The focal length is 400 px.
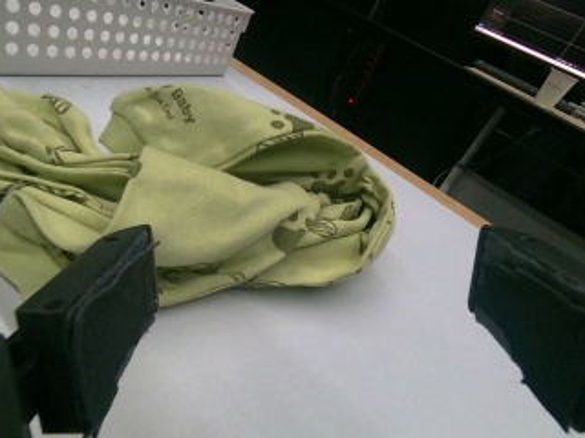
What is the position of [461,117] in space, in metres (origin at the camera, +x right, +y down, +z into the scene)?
(0.750, -0.451, 1.782)

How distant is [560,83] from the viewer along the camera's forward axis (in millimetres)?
1160

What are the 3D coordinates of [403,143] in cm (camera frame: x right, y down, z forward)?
(54.7, -37.7, 198.7)

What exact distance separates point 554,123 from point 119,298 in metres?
1.24

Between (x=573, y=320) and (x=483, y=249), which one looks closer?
(x=573, y=320)

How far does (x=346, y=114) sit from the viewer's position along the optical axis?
7.096ft

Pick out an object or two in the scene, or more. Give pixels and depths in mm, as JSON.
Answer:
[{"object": "cloth", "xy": [169, 183], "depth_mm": 171}]

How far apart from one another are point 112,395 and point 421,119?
200.9cm

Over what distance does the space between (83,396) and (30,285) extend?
12.8 cm

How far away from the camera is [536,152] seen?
166.6 cm

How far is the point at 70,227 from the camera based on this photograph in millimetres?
164

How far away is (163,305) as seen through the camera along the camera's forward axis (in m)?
0.18

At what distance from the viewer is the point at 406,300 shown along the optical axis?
276 mm

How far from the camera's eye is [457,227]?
0.41 meters

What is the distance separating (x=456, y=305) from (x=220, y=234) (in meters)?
0.20

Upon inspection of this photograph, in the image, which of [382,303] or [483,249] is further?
[382,303]

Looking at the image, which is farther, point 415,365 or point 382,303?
point 382,303

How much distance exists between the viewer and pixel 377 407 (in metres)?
0.19
